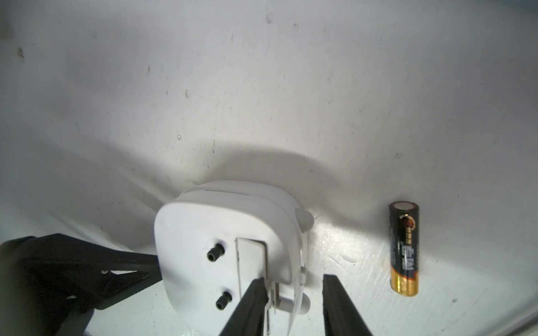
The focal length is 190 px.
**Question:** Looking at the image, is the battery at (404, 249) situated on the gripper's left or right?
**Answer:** right

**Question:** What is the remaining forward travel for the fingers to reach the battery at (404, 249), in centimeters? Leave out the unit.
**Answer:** 1.3

